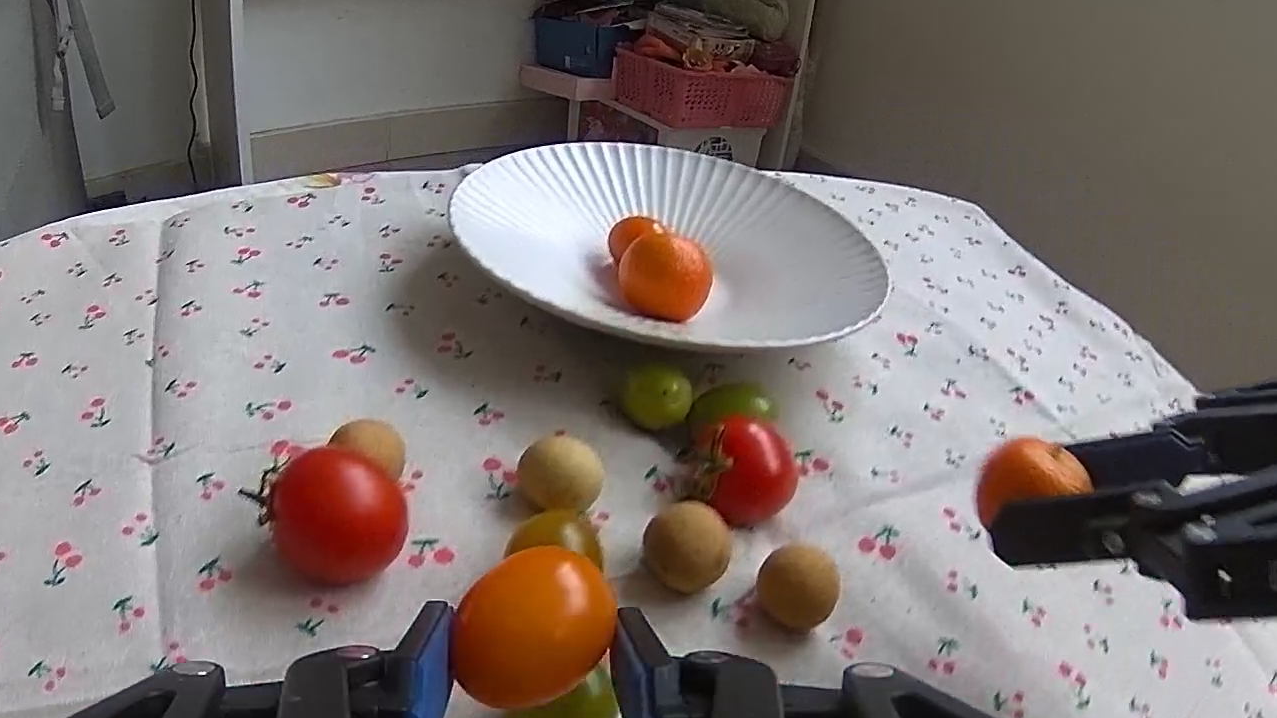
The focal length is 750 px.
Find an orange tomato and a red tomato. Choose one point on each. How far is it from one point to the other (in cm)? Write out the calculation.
Orange tomato: at (534, 622), depth ≈ 13.7 cm
Red tomato: at (340, 518), depth ≈ 19.7 cm
Gap in the image plane ≈ 5.4 cm
Depth gap = 19.7 - 13.7 = 6.0 cm
Distance = √(gap in the image plane² + depth gap²) = √(5.4² + 6.0²) = 8.1 cm
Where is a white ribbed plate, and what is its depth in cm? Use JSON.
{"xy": [801, 274], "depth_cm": 34.6}
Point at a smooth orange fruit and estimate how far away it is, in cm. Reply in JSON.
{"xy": [1023, 468], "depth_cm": 16.8}
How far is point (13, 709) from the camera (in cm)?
16.5
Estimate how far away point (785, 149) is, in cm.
127.7
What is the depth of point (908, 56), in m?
1.035
